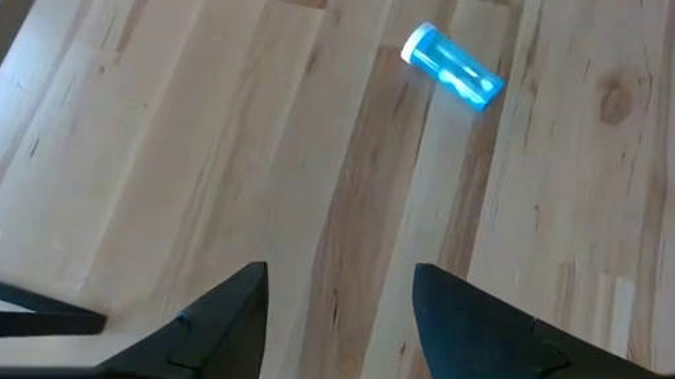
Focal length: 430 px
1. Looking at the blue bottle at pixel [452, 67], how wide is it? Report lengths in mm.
Around 24 mm.
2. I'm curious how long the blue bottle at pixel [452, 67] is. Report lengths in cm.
Around 6.5 cm.
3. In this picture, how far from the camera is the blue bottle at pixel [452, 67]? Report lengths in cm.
Around 26.8 cm.
